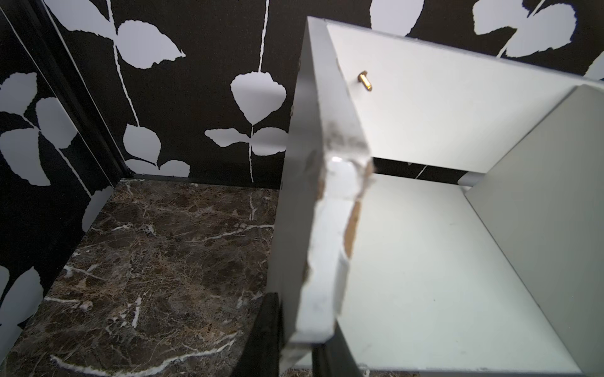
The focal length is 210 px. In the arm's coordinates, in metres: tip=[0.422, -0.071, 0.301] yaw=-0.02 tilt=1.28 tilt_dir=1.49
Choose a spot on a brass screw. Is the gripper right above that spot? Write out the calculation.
Brass screw: at (361, 76)
Going straight down, the gripper lands at: (297, 302)
Gap right in the picture ≈ 0.032 m
Gap up in the picture ≈ 0.108 m
Picture right, in the arm's axes = (cos(yaw), sin(yaw)) = (cos(-0.02), sin(-0.02)) = (1.000, -0.020)
Picture up, in the arm's axes = (-sin(yaw), cos(yaw)) = (0.020, 1.000)
Move = gap right × picture right + gap up × picture up = 0.032 × (1.000, -0.020) + 0.108 × (0.020, 1.000) = (0.034, 0.107) m
Target = tip + move = (0.422, -0.071) + (0.034, 0.107) = (0.456, 0.036) m
Distance to move = √(0.034² + 0.107²) = 0.112 m
Lined up (within 0.02 m)? 0.112 ≥ 0.02, so no
